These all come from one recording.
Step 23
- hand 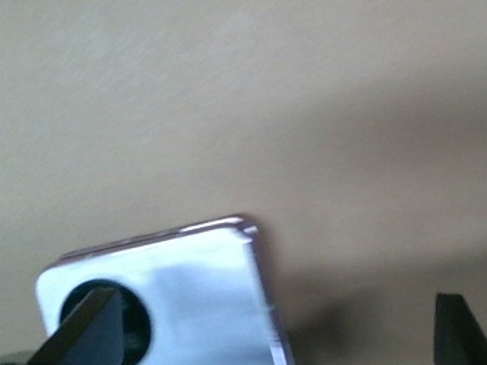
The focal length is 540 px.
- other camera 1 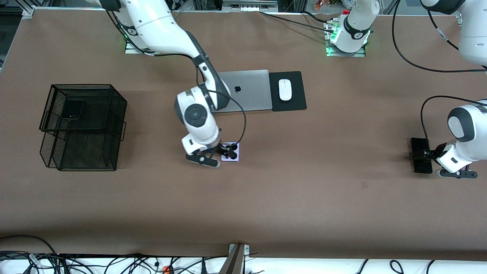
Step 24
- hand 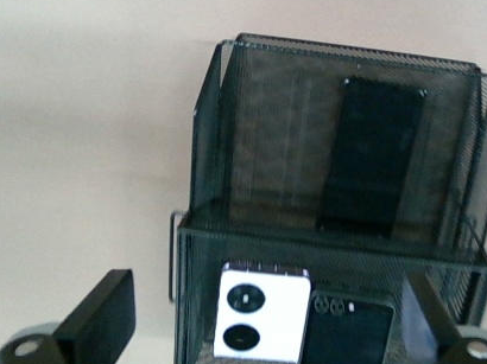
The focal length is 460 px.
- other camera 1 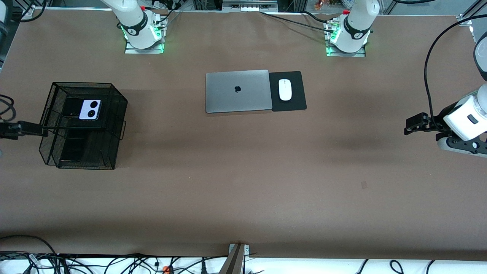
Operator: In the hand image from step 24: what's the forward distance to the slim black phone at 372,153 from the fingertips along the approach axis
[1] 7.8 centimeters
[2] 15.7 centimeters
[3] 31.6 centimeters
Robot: 3
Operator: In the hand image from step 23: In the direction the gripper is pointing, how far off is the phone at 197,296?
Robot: 1.3 centimeters
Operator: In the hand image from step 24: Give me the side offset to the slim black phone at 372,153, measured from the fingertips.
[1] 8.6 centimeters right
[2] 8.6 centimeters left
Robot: 1
